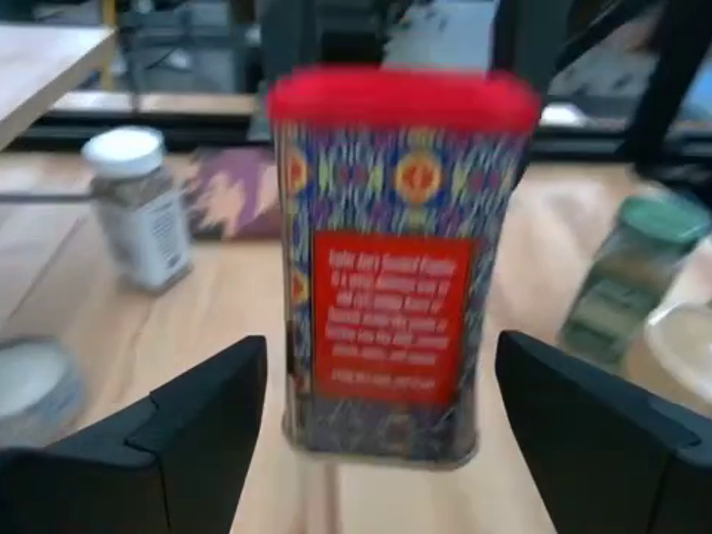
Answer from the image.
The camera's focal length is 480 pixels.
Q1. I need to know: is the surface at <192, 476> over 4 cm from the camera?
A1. yes

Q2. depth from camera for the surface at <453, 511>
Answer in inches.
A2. about 9.4 in

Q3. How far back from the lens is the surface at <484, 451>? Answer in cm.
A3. about 26.7 cm

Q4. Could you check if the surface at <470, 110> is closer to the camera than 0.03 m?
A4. no

